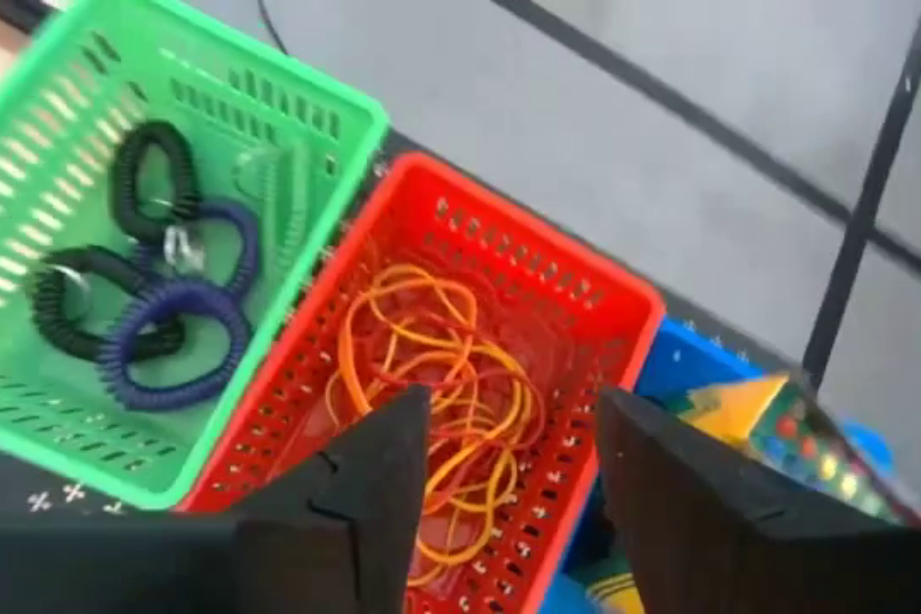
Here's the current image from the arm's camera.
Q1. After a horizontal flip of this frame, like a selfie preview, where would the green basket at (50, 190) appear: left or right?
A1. Right

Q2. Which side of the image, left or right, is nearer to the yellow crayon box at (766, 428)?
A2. Right

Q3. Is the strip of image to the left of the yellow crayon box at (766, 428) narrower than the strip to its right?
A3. No

